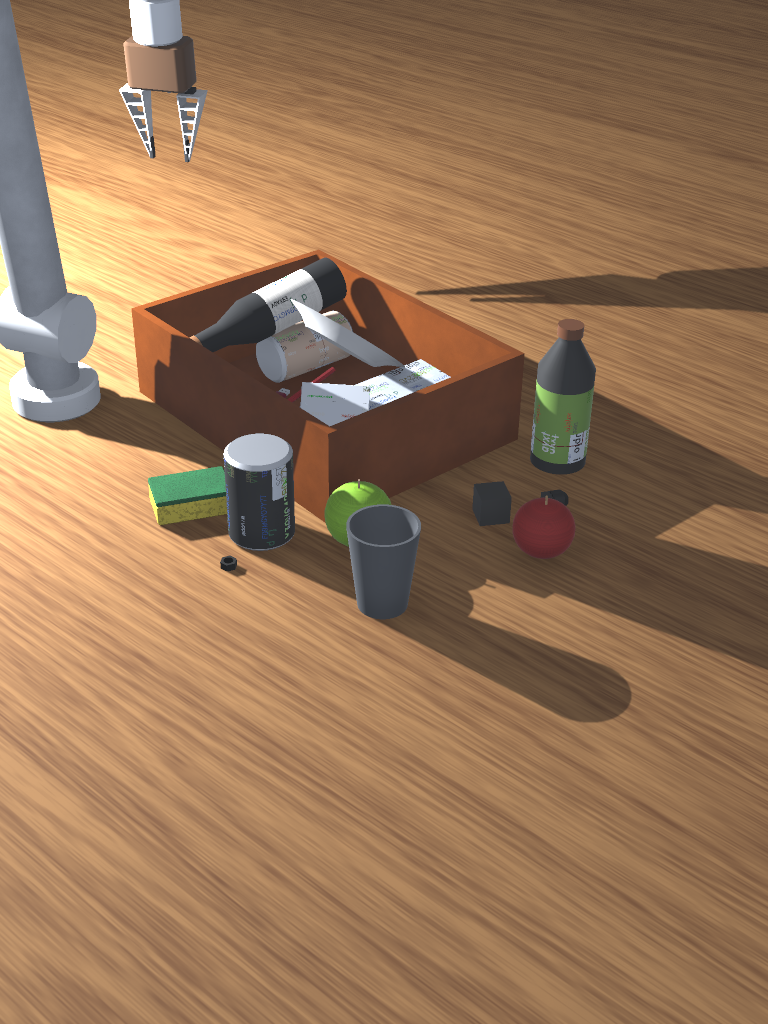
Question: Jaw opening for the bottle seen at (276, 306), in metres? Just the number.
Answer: 0.06

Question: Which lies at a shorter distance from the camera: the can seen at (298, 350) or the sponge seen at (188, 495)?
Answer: sponge

